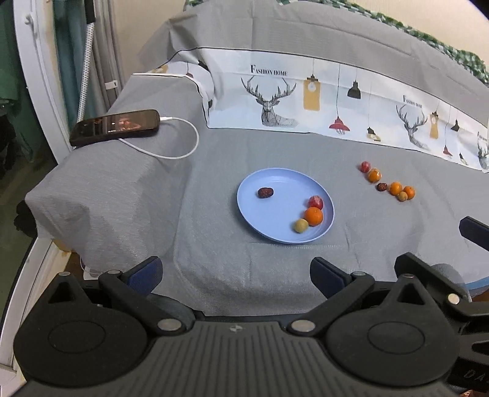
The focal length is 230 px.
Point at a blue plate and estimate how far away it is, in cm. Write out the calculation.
Position in the image: (274, 215)
Edges: (241, 183), (329, 228)
Span in pixels = √((329 − 241)² + (228 − 183)²) = 99 px
Actual span ≈ 19.8 cm
Depth = focal length × actual span / span in pixels = 230 × 19.8 / 99 = 46.0 cm
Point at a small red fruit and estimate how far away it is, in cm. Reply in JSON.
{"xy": [314, 202], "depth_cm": 44.1}
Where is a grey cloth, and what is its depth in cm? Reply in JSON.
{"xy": [123, 205], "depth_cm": 26.1}
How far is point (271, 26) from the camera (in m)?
0.583
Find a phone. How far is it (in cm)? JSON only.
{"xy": [141, 123], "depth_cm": 34.4}
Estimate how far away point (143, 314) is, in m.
0.063
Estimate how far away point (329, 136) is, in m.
0.663
